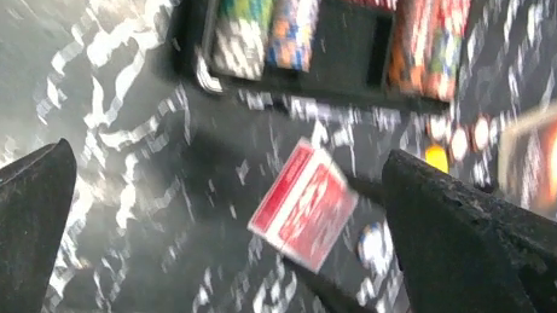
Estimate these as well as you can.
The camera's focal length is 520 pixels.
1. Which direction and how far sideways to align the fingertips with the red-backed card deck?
right by 4.8 centimeters
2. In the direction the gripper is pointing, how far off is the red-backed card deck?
6.9 centimeters
